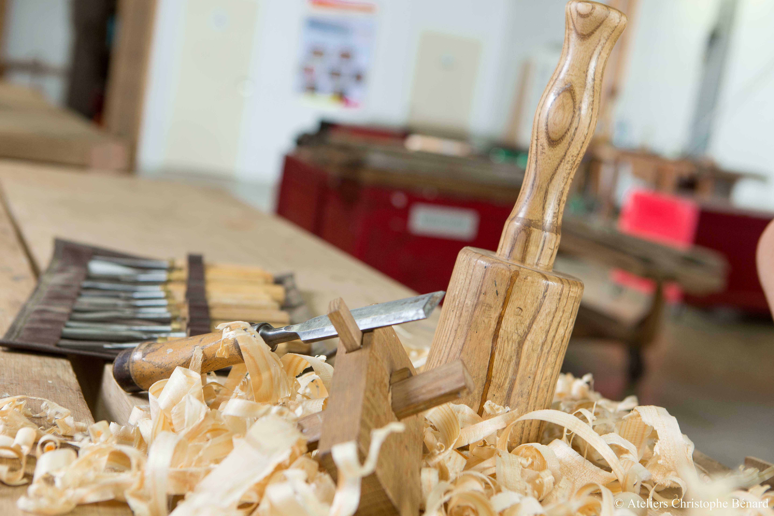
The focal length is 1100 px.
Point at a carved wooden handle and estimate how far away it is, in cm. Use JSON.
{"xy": [169, 359], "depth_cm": 98.6}
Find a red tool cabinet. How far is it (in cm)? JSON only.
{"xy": [391, 223], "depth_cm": 331.1}
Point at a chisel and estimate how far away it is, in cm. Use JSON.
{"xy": [310, 330], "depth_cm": 92.0}
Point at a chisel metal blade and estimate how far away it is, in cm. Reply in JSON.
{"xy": [361, 318], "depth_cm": 88.3}
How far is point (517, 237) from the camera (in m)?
0.993
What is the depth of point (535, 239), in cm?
99.0
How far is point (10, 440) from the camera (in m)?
0.875
